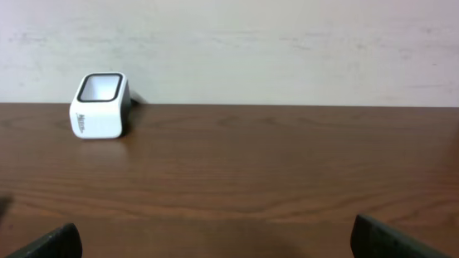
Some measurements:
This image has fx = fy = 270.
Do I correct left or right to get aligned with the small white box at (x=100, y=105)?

left

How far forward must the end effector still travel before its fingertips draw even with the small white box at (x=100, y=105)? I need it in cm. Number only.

36.9

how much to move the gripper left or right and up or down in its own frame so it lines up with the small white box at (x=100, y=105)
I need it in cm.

left: 18.8 and down: 5.6

